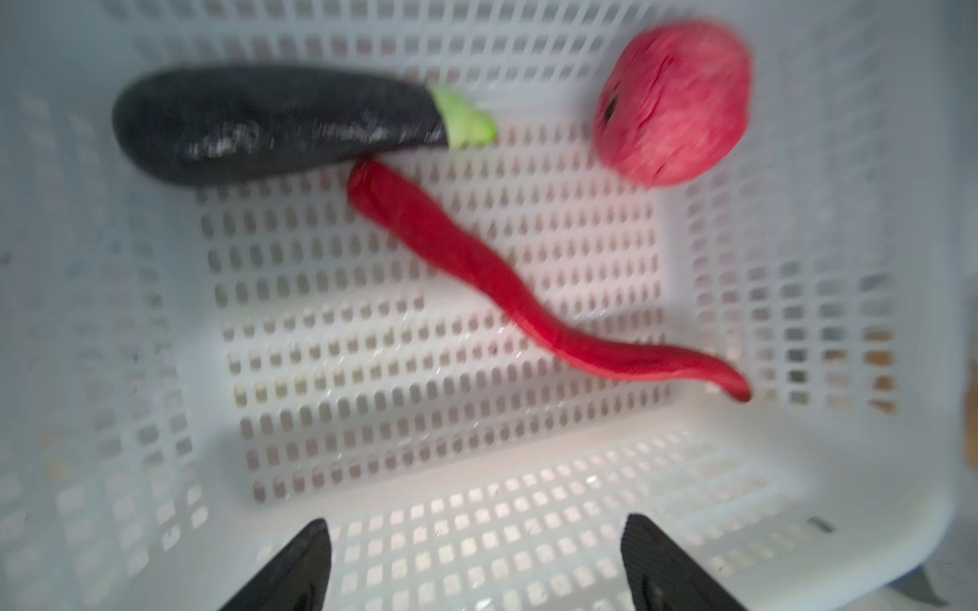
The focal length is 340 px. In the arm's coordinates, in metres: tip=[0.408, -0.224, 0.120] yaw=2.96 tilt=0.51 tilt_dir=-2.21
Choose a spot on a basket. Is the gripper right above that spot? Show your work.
Basket: at (529, 476)
Going straight down, the gripper lands at: (428, 424)
Error right in the image ~ 0.060 m
Error up in the image ~ -0.031 m
Image right, in the arm's axes = (cos(yaw), sin(yaw)) = (cos(2.96), sin(2.96)) = (-0.984, 0.181)
Image up, in the arm's axes = (-sin(yaw), cos(yaw)) = (-0.181, -0.984)
Move = error right * image right + error up * image up = 0.060 * (-0.984, 0.181) + (-0.031) * (-0.181, -0.984) = (-0.053, 0.041) m
Goal = tip + move = (0.408, -0.224) + (-0.053, 0.041) = (0.355, -0.183) m
Length of the move = sqrt((-0.053)**2 + 0.041**2) = 0.067 m
Lined up (within 0.02 m)? 0.067 >= 0.02, so no
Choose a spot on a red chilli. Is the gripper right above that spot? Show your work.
Red chilli: at (477, 265)
Going straight down, the gripper lands at: (428, 424)
Error right in the image ~ 0.024 m
Error up in the image ~ 0.084 m
Image right, in the arm's axes = (cos(yaw), sin(yaw)) = (cos(2.96), sin(2.96)) = (-0.984, 0.181)
Image up, in the arm's axes = (-sin(yaw), cos(yaw)) = (-0.181, -0.984)
Move = error right * image right + error up * image up = 0.024 * (-0.984, 0.181) + 0.084 * (-0.181, -0.984) = (-0.039, -0.078) m
Goal = tip + move = (0.408, -0.224) + (-0.039, -0.078) = (0.369, -0.302) m
Length of the move = sqrt((-0.039)**2 + (-0.078)**2) = 0.087 m
Lined up (within 0.02 m)? 0.087 >= 0.02, so no
